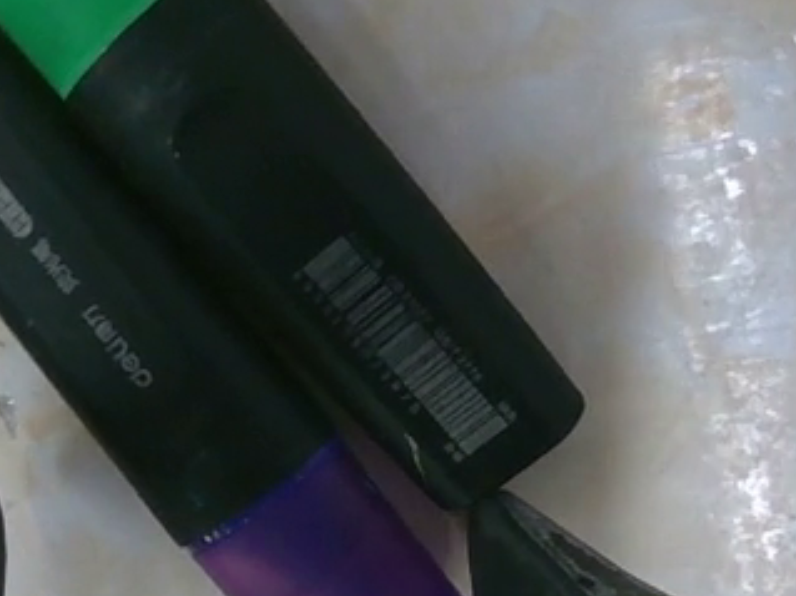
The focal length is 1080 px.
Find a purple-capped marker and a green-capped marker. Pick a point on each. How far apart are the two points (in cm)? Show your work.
Purple-capped marker: pixel (168, 365), depth ≈ 13.7 cm
Green-capped marker: pixel (278, 230), depth ≈ 13.0 cm
Offset across the image ≈ 2.1 cm
Depth offset = 13.7 - 13.0 = 0.7 cm
Total distance = sqrt(offset across the image^2 + depth offset^2) = sqrt(2.1^2 + 0.7^2) = 2.2 cm
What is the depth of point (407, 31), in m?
0.14
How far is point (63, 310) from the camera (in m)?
0.14
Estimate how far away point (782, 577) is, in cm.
14.7
